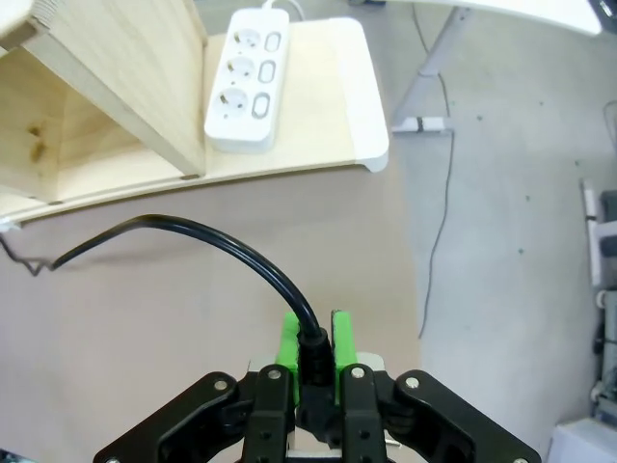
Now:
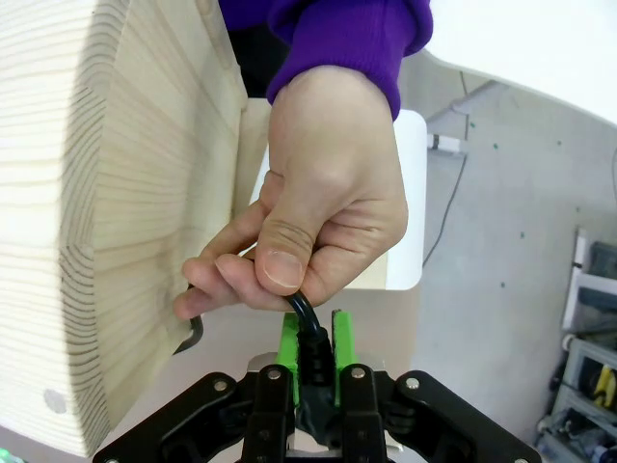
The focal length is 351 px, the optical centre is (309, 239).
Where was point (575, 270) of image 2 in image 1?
[590, 223]
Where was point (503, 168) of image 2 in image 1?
[492, 136]
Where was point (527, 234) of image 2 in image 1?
[533, 196]
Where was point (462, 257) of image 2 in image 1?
[472, 230]
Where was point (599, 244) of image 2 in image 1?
[607, 193]
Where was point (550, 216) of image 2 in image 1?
[551, 174]
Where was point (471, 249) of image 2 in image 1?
[480, 221]
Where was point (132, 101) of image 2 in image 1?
out of view
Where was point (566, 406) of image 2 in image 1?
[615, 363]
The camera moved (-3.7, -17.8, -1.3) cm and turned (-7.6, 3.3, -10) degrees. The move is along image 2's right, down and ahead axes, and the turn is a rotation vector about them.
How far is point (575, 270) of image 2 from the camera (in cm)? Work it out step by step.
In image 1: (590, 223)
Lens distortion: too large to triangulate
Depth ~ 138.4 cm
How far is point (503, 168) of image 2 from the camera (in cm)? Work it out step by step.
In image 1: (492, 136)
Lens distortion: too large to triangulate
Depth ~ 134.6 cm
